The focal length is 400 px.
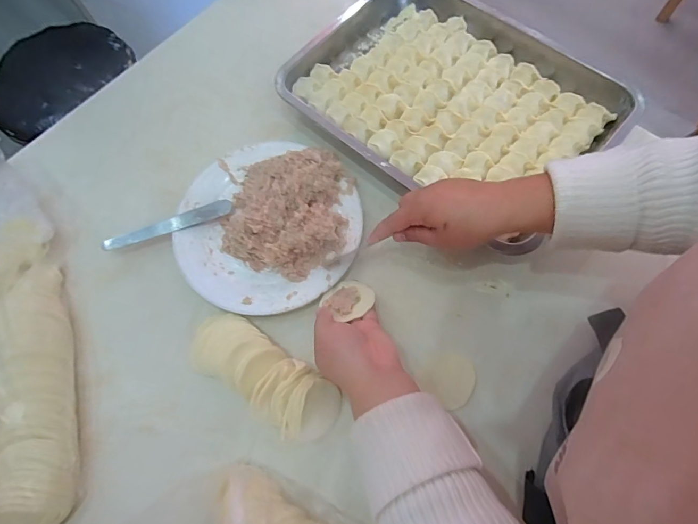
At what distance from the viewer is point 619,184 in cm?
30.7

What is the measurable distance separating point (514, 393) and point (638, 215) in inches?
8.32

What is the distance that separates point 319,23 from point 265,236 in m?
0.390

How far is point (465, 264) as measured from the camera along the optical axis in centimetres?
46.8

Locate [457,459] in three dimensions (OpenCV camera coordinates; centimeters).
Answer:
(7.9, 14.3, 28.3)

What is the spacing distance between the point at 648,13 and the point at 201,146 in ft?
6.262

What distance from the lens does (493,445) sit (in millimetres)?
397

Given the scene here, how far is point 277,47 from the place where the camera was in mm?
621

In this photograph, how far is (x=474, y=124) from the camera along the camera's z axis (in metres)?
0.502

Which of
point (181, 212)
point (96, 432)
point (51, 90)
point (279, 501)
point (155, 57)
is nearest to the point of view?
point (279, 501)

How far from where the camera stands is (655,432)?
0.182 m

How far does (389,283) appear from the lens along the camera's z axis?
18.32 inches

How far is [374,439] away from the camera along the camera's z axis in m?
0.296

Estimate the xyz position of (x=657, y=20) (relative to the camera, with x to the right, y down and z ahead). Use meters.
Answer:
(1.202, -0.939, 1.504)

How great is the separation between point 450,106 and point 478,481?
1.437 feet

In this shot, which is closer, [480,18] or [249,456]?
[249,456]

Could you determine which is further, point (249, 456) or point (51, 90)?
point (51, 90)

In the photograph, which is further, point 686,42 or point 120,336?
point 686,42

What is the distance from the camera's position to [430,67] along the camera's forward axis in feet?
1.773

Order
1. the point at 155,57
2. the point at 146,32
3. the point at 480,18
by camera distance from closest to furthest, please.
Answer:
the point at 480,18 < the point at 155,57 < the point at 146,32

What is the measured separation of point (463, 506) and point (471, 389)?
0.169 metres

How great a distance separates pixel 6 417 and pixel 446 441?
0.413 m

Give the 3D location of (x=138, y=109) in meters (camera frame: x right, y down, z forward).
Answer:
(-0.304, -0.220, 0.587)
